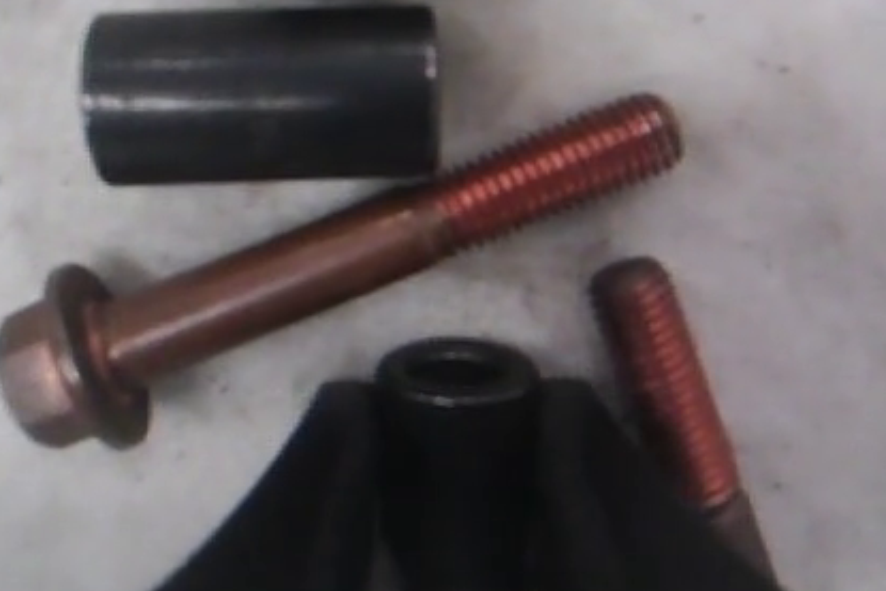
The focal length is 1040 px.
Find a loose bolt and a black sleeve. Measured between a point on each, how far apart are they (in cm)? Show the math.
Loose bolt: at (329, 265), depth ≈ 10.9 cm
Black sleeve: at (455, 536), depth ≈ 10.8 cm
Difference in the image plane ≈ 3.1 cm
Depth difference = 10.9 - 10.8 = 0.1 cm
Total distance = √(difference in the image plane² + depth difference²) = √(3.1² + 0.1²) = 3.1 cm
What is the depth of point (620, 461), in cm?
9.6
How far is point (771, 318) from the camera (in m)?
0.12
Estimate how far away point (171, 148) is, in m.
0.10
